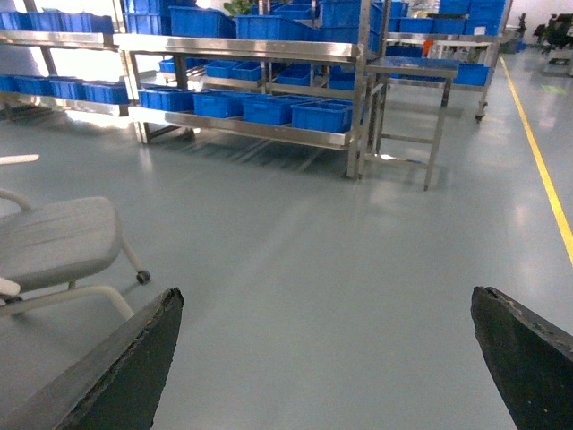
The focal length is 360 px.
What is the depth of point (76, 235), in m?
1.16
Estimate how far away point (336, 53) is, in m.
2.13
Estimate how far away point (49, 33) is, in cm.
299.0
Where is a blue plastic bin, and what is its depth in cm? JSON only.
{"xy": [329, 116], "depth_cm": 236.3}
